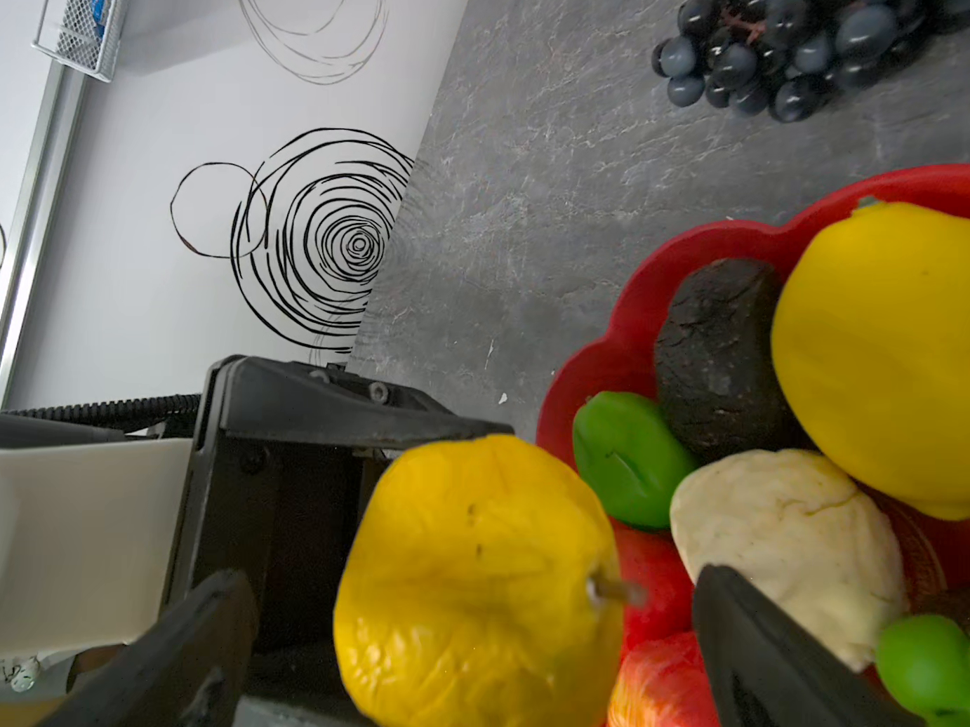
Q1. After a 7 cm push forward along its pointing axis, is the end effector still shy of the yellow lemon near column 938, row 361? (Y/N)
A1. N

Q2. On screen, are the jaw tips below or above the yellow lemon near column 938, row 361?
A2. below

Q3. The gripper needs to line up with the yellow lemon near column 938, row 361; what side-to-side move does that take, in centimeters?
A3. right: 11.8

